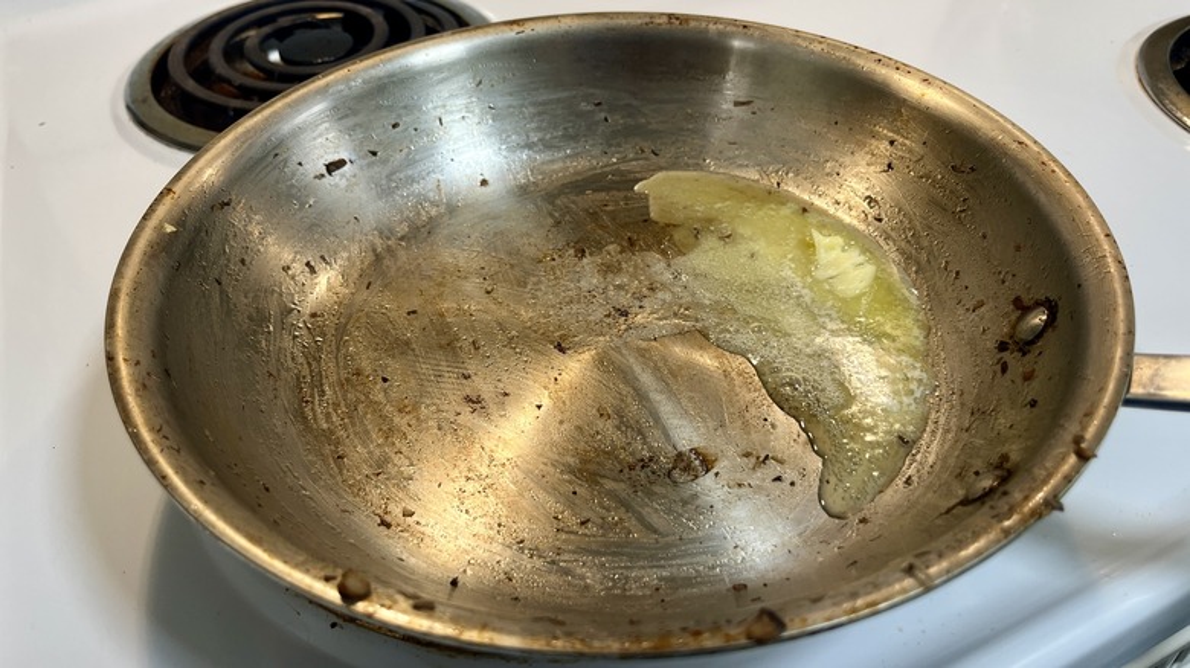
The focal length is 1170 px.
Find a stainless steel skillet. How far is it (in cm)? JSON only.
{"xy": [549, 426], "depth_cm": 30.1}
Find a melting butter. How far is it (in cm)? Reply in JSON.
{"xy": [807, 322], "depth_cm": 32.6}
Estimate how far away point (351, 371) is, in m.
0.310
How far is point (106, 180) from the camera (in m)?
0.335
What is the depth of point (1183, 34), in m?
0.384
